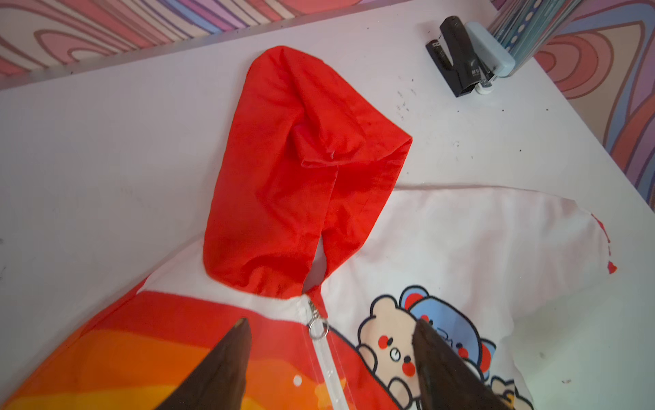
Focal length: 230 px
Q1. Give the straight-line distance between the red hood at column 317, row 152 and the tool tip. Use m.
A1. Distance is 0.185 meters.

